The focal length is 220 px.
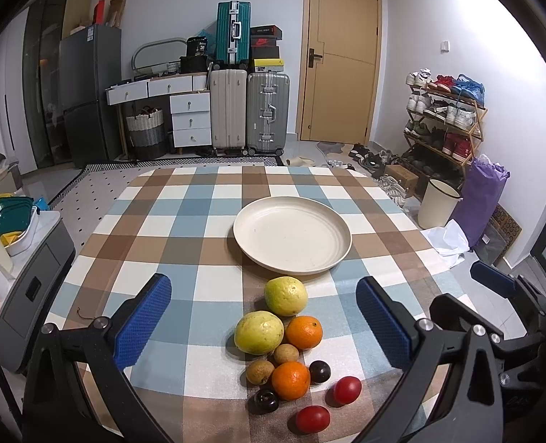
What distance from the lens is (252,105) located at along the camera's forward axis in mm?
1861

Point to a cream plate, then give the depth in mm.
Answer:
(292, 234), 440 mm

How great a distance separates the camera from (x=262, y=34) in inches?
62.25

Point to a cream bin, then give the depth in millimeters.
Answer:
[438, 204], 1200 millimeters

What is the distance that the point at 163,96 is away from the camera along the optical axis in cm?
179.9

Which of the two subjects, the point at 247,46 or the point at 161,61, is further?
the point at 161,61

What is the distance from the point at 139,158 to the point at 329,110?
7.538ft

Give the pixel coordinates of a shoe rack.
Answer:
(445,119)

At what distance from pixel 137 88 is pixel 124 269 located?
2.087 meters

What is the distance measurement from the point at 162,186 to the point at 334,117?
2.566 metres

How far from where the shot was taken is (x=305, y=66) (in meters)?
2.096

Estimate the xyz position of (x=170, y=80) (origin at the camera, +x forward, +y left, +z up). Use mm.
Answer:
(1576, 933, 1298)

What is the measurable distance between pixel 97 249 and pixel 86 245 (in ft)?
0.135

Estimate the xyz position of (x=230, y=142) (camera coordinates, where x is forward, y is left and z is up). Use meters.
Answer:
(2.073, 0.418, 0.784)

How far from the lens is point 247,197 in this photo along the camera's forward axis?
0.552 m

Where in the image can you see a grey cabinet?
(27, 284)

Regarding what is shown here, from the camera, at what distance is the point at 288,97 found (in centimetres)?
185.7

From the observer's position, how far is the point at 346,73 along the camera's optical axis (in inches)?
85.37

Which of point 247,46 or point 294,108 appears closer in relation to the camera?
point 247,46

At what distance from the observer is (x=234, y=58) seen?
162.7cm

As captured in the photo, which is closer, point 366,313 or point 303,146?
point 366,313
